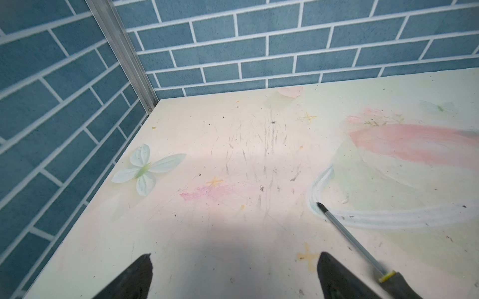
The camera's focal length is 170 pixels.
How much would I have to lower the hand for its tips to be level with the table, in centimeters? around 8.3 centimetres
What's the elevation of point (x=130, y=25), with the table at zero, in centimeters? around 14.4 centimetres
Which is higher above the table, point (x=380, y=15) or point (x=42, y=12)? point (x=42, y=12)
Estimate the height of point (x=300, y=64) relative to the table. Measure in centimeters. around 3.5 centimetres
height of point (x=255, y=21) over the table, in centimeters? around 11.8 centimetres
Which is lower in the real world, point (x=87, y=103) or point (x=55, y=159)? point (x=55, y=159)
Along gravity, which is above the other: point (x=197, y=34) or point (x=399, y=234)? point (x=197, y=34)
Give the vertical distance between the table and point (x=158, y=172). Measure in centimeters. around 0.0 centimetres
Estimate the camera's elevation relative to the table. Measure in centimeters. around 18.5 centimetres
